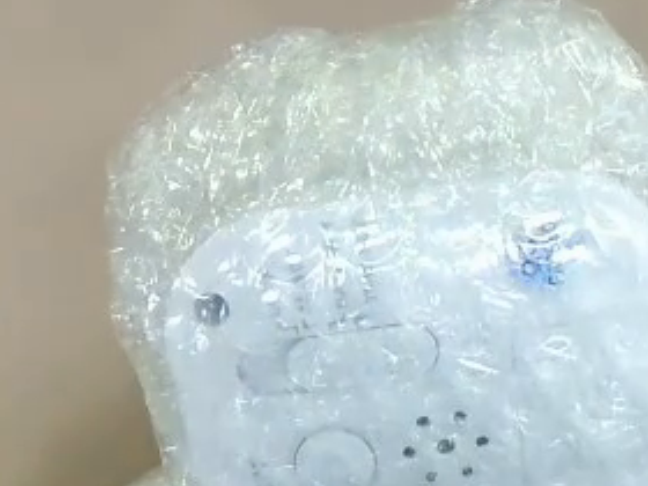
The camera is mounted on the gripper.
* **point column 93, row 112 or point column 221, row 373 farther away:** Point column 93, row 112.
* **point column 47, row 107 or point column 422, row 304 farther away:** Point column 47, row 107.
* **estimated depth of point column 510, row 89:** 4.0 in.
